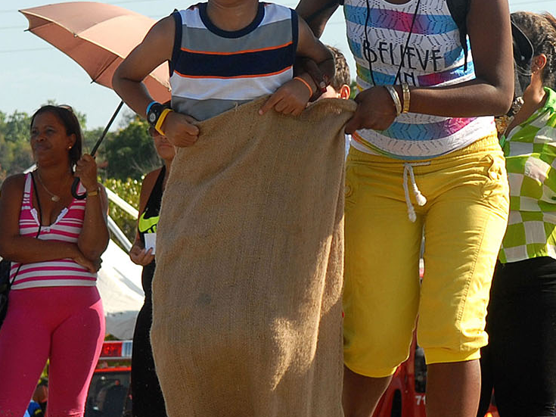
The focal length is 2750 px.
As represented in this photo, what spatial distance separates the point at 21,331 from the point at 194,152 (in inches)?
145

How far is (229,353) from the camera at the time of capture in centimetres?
827

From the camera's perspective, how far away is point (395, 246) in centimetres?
927

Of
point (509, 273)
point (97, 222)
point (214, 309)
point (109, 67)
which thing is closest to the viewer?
point (214, 309)

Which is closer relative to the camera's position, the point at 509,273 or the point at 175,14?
the point at 175,14

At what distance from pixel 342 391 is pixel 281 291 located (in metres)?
0.77

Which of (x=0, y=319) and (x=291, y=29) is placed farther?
(x=0, y=319)

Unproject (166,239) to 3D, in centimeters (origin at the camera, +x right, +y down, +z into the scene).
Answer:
(-36, 10, 878)

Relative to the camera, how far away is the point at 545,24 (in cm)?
1161

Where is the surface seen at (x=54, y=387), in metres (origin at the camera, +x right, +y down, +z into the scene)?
(-1.01, 0.81, 12.45)

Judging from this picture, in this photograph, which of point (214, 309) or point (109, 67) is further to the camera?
point (109, 67)

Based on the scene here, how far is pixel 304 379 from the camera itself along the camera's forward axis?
8471 mm

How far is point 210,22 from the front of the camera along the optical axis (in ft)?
29.2

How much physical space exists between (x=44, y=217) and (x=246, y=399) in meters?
4.58

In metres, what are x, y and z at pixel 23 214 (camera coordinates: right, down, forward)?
(-1.20, 0.03, 12.87)

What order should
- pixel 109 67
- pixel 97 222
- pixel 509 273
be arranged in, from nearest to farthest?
pixel 509 273, pixel 97 222, pixel 109 67

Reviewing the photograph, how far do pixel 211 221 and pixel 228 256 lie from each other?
0.57 feet

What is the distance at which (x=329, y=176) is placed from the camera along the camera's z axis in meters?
8.82

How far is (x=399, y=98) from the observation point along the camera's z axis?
875 cm

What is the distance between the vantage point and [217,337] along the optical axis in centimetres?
827

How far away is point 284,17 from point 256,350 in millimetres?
1283

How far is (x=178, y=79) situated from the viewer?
8957 millimetres

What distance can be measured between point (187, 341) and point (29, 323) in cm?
406
